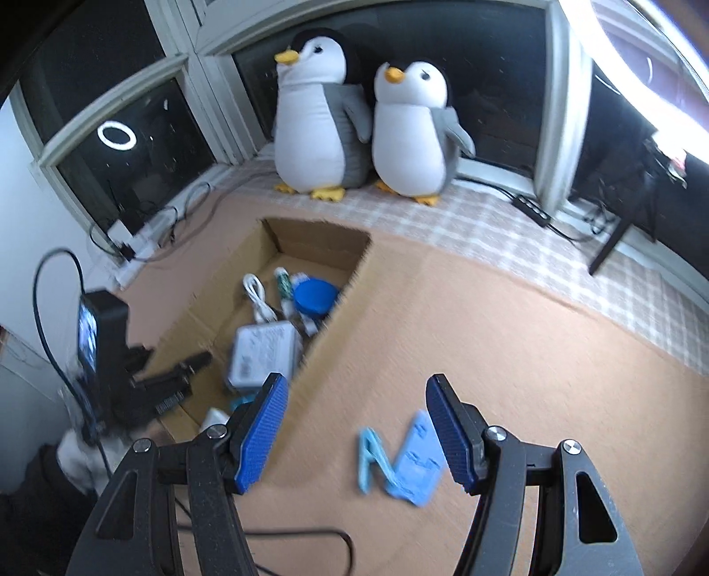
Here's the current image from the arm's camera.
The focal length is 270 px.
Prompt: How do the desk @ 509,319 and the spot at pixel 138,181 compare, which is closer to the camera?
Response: The desk @ 509,319 is in front.

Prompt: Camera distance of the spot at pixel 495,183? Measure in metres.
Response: The camera is 0.359 m from the spot at pixel 495,183.

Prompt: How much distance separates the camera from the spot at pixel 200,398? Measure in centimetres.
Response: 26.5 cm from the camera.

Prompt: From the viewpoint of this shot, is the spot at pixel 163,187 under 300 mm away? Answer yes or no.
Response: no

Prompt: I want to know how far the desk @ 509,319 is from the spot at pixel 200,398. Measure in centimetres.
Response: Best guess: 34.7 cm.

